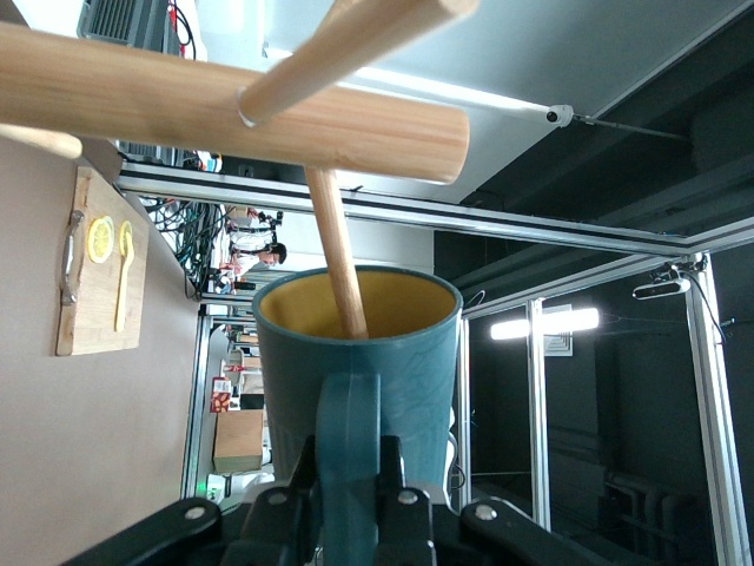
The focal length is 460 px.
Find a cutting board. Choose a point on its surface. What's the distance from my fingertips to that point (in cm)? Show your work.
Where the fingertips would meet: at (352, 460), depth ≈ 16.4 cm
Cutting board: at (87, 321), depth ≈ 60.1 cm
Forward = object depth - fingertip depth = 60.1 - 16.4 = 43.7 cm
Right of the fingertips ≈ -37.8 cm
Down from the fingertips ≈ -1.8 cm
Straight-line distance = sqrt(forward^2 + right^2 + down^2) = sqrt(43.7^2 + (-37.8)^2 + (-1.8)^2) = 57.8 cm
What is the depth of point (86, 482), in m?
0.686
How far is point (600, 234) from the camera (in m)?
0.949
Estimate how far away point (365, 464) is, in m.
0.122
